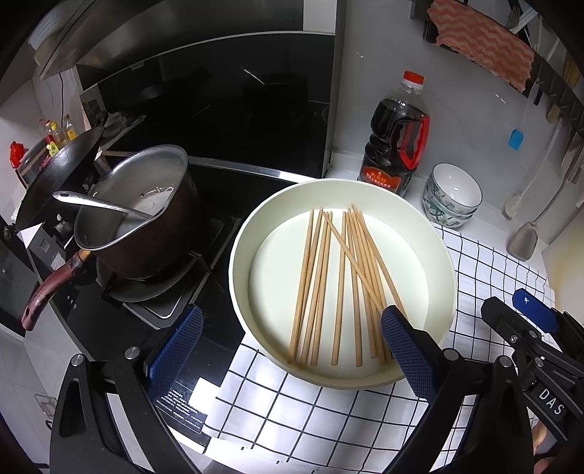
In the real scene, the spot at 224,202 and the spot at 430,293 are separated by 39.4 cm, point to point.
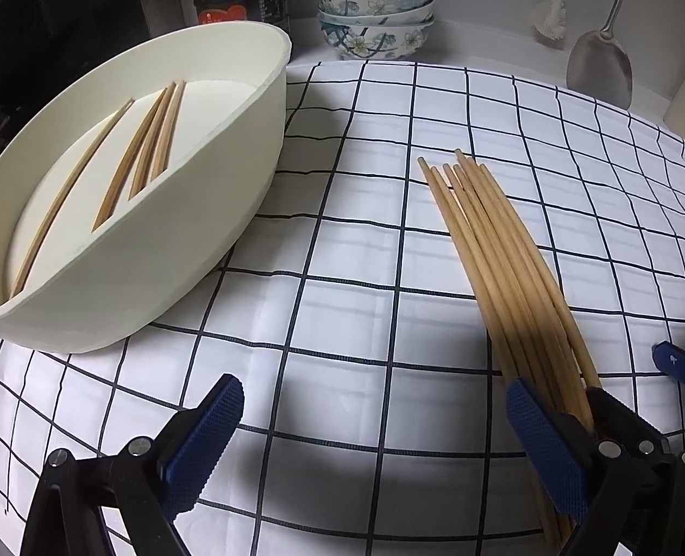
In the real scene, the spot at 96,223 and the spot at 164,130 are separated by 9.1 cm, point to point.
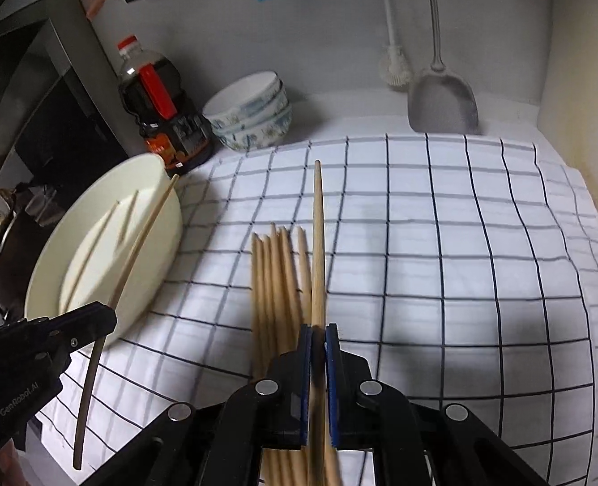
In the real scene, the spot at 316,280 and the spot at 439,373 are separated by 11.2 cm, point to point.
